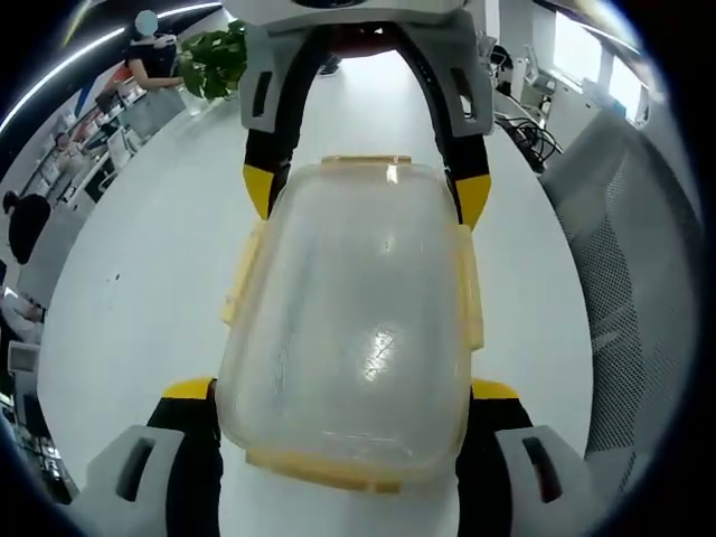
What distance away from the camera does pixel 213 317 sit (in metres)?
0.188

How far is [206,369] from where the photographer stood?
0.541 ft

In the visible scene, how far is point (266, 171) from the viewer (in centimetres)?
12.6

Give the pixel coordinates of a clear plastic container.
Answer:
(352, 324)

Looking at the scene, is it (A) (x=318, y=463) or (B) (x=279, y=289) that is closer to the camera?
(A) (x=318, y=463)

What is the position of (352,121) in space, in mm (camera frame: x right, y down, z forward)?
(1, -234, 319)

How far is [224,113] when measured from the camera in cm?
50.3

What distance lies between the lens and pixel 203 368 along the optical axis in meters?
0.166

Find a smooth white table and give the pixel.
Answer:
[145, 269]

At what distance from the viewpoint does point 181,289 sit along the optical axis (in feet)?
0.692

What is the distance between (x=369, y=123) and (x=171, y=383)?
16.35 inches

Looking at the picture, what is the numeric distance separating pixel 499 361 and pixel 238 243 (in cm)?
25.8

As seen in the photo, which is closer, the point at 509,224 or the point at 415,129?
the point at 509,224

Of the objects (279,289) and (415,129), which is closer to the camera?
(279,289)

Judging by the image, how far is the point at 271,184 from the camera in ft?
0.432

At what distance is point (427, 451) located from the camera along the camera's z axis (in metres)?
0.079

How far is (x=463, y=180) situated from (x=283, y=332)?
130mm

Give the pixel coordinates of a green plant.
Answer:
[213, 62]

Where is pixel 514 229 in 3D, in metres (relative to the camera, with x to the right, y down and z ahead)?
(0.155, -0.039, 0.187)

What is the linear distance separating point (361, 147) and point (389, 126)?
0.069 meters
